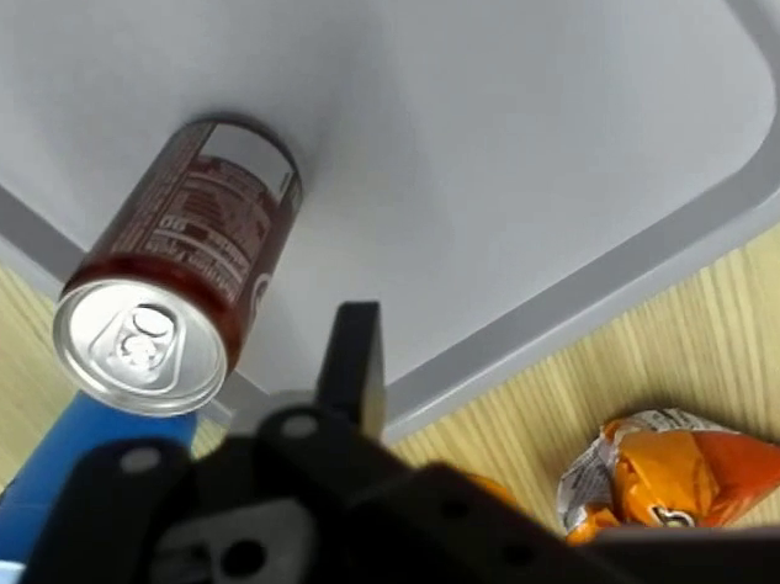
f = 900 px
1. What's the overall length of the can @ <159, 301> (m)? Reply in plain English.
Judging from the image, the can @ <159, 301> is about 0.11 m long.
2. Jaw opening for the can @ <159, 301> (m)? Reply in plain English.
The estimated width of the can @ <159, 301> is 0.05 m.
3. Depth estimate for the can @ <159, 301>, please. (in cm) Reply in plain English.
The distance between the lens and the can @ <159, 301> is 26 cm.
